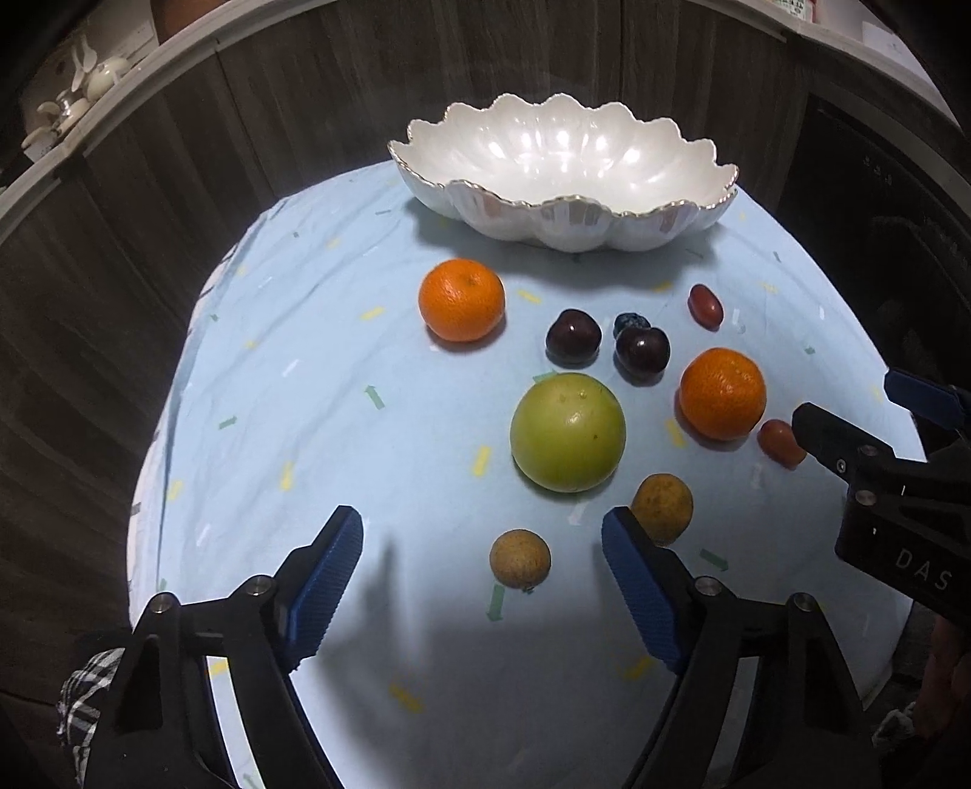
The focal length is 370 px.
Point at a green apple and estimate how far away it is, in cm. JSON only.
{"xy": [568, 431], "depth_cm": 13.0}
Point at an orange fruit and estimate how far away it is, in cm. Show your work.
Location: (460, 297)
Edge pixels: (418, 300), (504, 300)
Size in pixels = 504 - 418 = 86 px
Actual size ~ 4.5 cm
Distance = focal length * actual size / size in pixels = 370 * 4.5 / 86 = 19.4 cm
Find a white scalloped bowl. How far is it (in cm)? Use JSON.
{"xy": [558, 173], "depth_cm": 30.7}
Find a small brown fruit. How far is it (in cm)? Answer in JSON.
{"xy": [521, 555], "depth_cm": 12.8}
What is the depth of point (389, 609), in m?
0.135
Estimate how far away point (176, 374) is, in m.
0.211
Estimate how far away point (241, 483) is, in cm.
16.9
